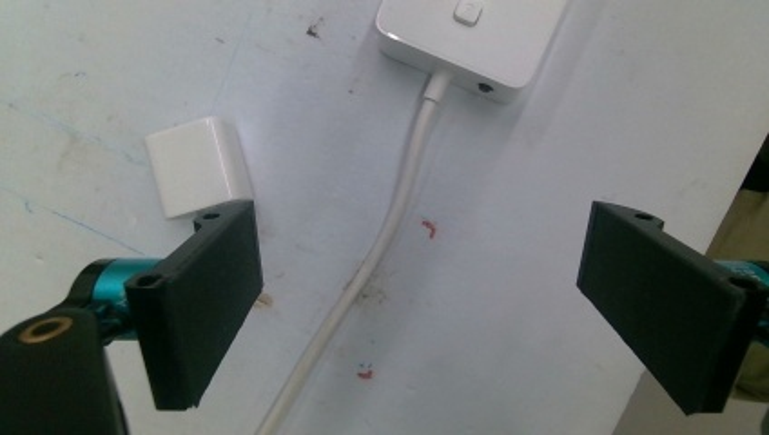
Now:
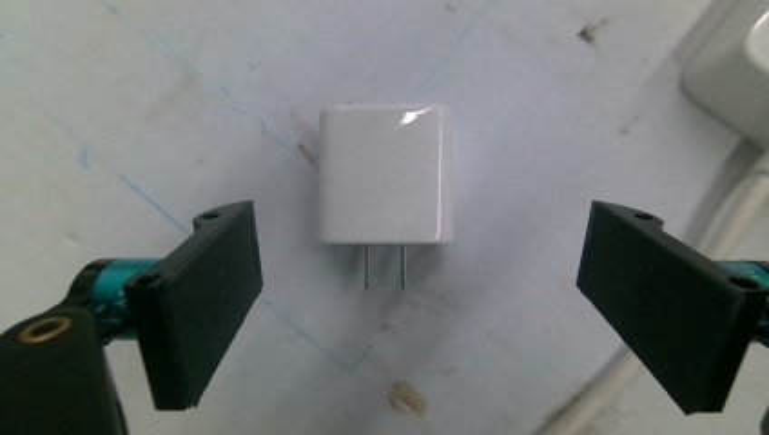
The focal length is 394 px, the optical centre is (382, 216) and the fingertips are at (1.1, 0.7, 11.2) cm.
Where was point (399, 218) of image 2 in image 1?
[205, 192]
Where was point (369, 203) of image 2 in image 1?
[185, 188]
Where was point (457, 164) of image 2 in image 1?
[251, 144]
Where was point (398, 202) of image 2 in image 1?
[201, 182]
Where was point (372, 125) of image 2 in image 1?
[173, 141]
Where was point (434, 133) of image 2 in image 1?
[209, 134]
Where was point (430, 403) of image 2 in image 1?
[274, 297]
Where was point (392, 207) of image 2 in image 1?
[199, 187]
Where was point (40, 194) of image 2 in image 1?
[10, 237]
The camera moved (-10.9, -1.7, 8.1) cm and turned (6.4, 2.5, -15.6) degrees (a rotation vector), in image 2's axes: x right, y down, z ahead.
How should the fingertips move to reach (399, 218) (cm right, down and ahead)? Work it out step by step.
In image 1: (205, 192)
Lens distortion: small
Corrected for the turn = (205, 192) rotated by (-6.4, -2.5, 15.6) degrees = (193, 186)
Shift in x = 193 - 399 = -206 px
Pixels from centre = 193 - 382 = -189 px
Depth = (focal length · move right - pixels from centre · move ahead) / shift = (394 · (-10.9) - (-189) · 8.1) / (-206) = (-4294.6 - (-1530.9)) / (-206) = -2763.7 / (-206) = 13.4 cm
Right of the camera = (x - centre x) · depth / focal length = (399 - 382) · 13.4 / 394 = 0.6 cm
Down from the camera = (y - centre y) · depth / focal length = (218 - 216) · 13.4 / 394 = 0.1 cm
From the fingertips = (right, down, depth) - fingertips = (0.6, 0.1, 13.4) - (1.1, 0.7, 11.2) = (-0.5, -0.6, 2.2) cm
Would closing now pinch that exact spot? no
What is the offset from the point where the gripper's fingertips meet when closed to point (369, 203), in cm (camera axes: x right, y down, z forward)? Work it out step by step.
In image 1: (185, 188)
Lens distortion: small
Corrected for the turn = (185, 188) rotated by (-6.4, -2.5, 15.6) degrees = (174, 176)
Shift in x = 174 - 369 = -195 px
Pixels from centre = 174 - 382 = -208 px
Depth = (focal length · move right - pixels from centre · move ahead) / shift = (394 · (-10.9) - (-208) · 8.1) / (-195) = (-4294.6 - (-1684.8)) / (-195) = -2609.8 / (-195) = 13.4 cm
Right of the camera = (x - centre x) · depth / focal length = (369 - 382) · 13.4 / 394 = -0.4 cm
Down from the camera = (y - centre y) · depth / focal length = (203 - 216) · 13.4 / 394 = -0.4 cm
From the fingertips = (right, down, depth) - fingertips = (-0.4, -0.4, 13.4) - (1.1, 0.7, 11.2) = (-1.5, -1.1, 2.2) cm
Would closing now pinch that exact spot? no
